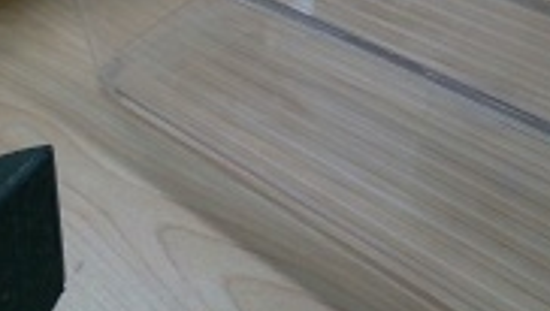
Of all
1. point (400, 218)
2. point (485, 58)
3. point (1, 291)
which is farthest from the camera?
point (485, 58)

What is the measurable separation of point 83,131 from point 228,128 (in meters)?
0.052

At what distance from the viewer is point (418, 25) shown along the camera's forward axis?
0.266m

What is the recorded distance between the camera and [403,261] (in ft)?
0.638

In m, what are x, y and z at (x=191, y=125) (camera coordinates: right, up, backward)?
(-0.030, 0.011, -0.233)

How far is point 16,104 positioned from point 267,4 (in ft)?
0.443

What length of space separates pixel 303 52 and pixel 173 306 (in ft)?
0.378

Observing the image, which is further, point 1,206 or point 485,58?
point 485,58

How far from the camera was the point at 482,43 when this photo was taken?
0.257m

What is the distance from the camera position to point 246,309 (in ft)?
0.610

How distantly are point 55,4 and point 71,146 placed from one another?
3.43 inches

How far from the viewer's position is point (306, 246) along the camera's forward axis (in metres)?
0.199

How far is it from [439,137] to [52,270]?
15.9 cm

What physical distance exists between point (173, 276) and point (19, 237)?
11.3 centimetres

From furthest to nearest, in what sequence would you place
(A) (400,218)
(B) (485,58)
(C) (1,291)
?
1. (B) (485,58)
2. (A) (400,218)
3. (C) (1,291)

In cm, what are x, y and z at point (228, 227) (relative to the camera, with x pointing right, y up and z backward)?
(-1.5, -2.2, -20.4)

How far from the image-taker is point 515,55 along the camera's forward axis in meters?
0.252

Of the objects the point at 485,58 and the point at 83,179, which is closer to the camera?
the point at 83,179

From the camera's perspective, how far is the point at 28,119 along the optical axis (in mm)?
239

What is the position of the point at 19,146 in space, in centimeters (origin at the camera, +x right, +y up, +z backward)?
(-9.1, 0.3, -23.1)

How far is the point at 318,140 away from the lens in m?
0.225

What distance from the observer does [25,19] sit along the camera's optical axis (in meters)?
0.279

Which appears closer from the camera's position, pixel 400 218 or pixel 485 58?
pixel 400 218
